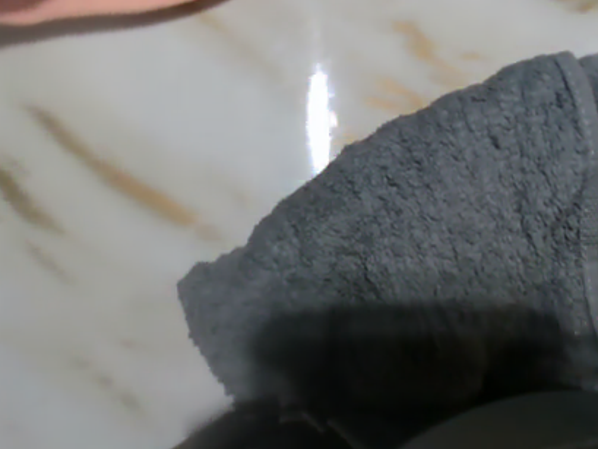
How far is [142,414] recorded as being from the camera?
222 millimetres

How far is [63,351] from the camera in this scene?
0.729ft

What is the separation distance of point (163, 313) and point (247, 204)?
0.047m

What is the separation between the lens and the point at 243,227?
8.72 inches

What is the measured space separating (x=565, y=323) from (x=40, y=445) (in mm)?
172

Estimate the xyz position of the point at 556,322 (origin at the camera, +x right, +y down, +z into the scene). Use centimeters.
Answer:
(7.1, 2.7, 18.4)

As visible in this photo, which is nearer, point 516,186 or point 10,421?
point 516,186

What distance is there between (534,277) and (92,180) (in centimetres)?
14.3

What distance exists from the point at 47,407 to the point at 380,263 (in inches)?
4.97

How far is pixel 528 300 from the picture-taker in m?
0.182

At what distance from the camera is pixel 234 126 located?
0.727 ft

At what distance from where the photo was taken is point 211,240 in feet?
0.727

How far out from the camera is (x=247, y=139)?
0.727 feet

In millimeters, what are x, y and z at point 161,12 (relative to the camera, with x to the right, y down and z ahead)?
(-46, -71, 221)

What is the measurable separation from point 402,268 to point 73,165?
0.383 feet

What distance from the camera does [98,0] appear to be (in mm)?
212

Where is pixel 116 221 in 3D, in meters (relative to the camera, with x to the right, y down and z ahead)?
(-0.062, -0.001, 0.222)

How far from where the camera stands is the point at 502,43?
22.1 centimetres

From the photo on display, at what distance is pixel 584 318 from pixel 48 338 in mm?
168

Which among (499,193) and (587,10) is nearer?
(499,193)

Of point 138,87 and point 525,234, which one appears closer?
point 525,234
